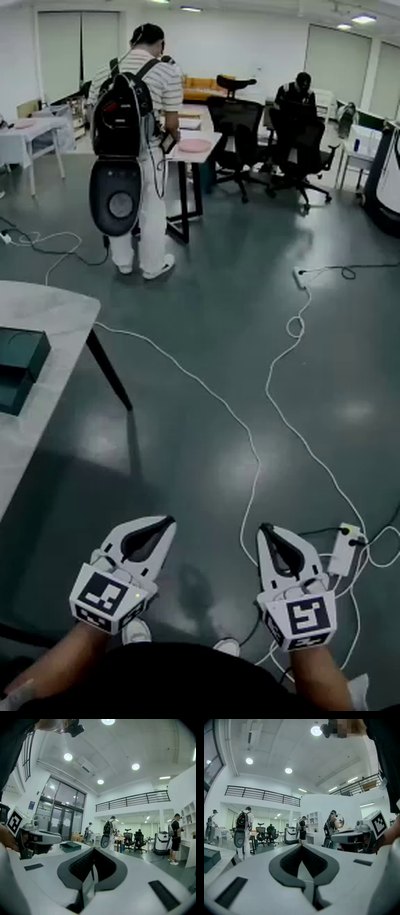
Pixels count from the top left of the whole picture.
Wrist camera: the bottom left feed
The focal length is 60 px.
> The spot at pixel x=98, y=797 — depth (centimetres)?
Maybe 639.2 cm.
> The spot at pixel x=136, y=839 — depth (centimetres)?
Maybe 263.8 cm.
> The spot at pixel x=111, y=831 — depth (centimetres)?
Maybe 189.1 cm.
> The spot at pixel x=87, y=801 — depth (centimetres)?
Maybe 545.6 cm.
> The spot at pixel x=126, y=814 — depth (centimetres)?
Maybe 448.1 cm.
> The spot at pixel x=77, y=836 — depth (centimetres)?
Maybe 389.6 cm.
